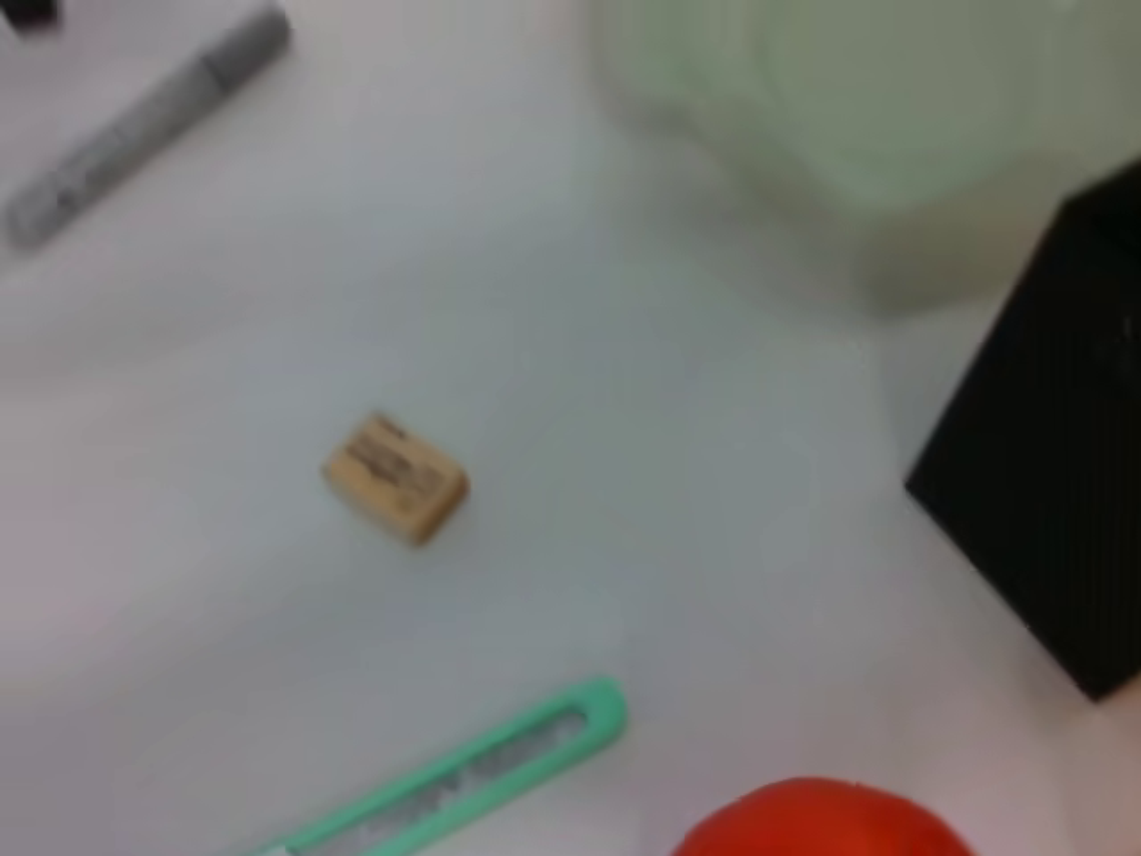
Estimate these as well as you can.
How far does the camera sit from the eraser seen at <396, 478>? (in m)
0.285 m

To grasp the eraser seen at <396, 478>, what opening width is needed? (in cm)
3.4 cm

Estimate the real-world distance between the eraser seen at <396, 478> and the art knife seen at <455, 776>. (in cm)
7.7 cm

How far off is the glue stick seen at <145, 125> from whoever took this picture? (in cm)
34.3 cm

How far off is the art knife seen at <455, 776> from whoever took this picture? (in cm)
25.7 cm

